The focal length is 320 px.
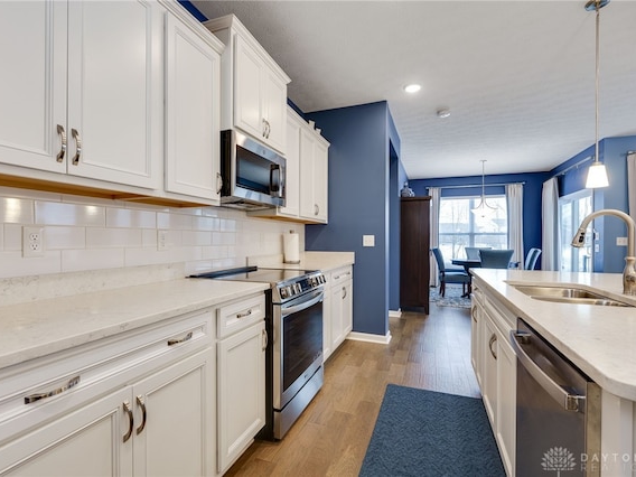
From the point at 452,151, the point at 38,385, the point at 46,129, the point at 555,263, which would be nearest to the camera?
the point at 38,385

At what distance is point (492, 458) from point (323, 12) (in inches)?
109

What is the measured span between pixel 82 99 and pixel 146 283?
919 millimetres

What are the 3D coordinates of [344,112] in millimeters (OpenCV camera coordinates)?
(294, -1430, 3608)

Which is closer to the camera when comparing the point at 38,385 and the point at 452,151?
the point at 38,385

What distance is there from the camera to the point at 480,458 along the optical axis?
1663 mm

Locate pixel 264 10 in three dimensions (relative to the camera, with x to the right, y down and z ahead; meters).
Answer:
(-0.35, -1.48, 2.04)

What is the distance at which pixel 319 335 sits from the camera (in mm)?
2341

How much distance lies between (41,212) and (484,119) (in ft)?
14.5

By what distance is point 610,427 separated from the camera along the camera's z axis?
0.65 meters

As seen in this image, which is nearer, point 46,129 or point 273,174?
point 46,129

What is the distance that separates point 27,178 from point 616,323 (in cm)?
190

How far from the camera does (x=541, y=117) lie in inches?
154

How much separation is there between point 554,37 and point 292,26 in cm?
191

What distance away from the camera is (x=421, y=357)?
3.10m

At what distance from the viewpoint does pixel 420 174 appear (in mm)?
7300

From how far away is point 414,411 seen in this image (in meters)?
2.12

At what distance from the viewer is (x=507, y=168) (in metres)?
6.80

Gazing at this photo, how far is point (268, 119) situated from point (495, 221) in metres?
6.96

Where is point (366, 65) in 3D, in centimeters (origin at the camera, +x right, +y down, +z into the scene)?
(41, -148, 272)

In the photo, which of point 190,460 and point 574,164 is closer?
point 190,460

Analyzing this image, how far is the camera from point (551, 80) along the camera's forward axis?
301cm

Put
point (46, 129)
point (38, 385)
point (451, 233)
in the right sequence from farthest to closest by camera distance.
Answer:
point (451, 233) → point (46, 129) → point (38, 385)
